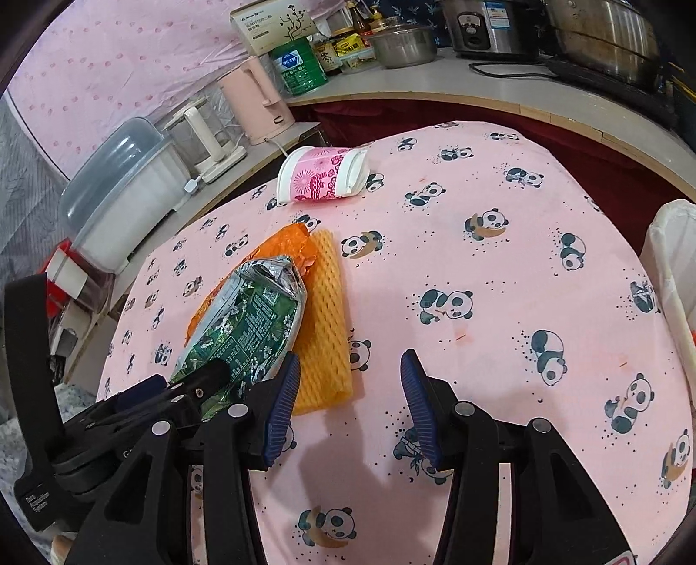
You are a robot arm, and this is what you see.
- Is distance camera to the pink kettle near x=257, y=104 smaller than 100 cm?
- Yes
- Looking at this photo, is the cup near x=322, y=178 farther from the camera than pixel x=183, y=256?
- No
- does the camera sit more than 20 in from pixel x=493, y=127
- No
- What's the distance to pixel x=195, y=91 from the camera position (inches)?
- Roughly 22.5 in.
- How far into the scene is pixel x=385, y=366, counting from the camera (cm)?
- Close to 15.4 cm.
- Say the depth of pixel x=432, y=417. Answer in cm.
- I'd estimate 7.6 cm.
